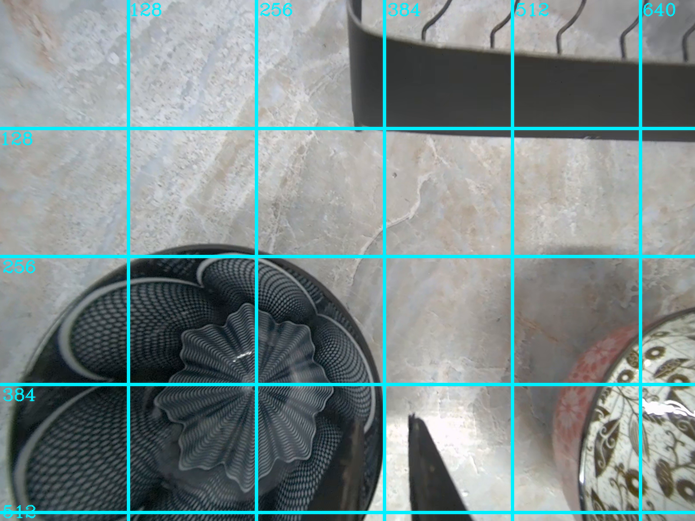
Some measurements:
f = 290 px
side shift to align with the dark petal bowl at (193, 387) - left: 3.4 inches
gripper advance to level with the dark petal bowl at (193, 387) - 1.2 inches
